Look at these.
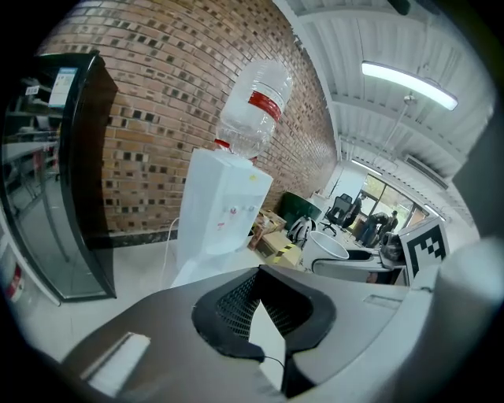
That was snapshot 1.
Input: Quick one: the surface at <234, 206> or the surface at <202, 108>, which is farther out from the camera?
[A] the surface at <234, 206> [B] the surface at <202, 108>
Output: B
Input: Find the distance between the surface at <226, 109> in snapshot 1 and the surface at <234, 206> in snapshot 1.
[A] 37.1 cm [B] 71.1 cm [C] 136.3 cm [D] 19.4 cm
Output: A
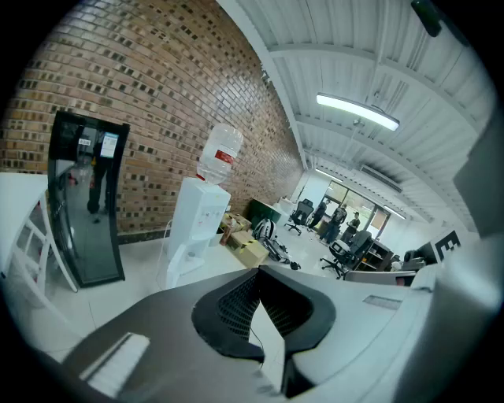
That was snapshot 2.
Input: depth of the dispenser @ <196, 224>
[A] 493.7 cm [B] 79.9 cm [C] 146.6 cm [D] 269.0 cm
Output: B
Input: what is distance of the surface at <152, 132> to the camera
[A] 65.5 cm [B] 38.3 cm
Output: A
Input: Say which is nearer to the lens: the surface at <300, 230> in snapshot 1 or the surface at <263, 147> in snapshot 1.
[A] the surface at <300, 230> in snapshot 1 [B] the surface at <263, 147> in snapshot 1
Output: B
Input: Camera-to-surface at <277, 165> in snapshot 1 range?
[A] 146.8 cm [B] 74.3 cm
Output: A
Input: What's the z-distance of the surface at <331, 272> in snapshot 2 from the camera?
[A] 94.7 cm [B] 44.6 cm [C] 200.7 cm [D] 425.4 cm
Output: C
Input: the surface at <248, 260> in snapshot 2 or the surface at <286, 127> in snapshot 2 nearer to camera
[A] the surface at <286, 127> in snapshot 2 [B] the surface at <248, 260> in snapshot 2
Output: B
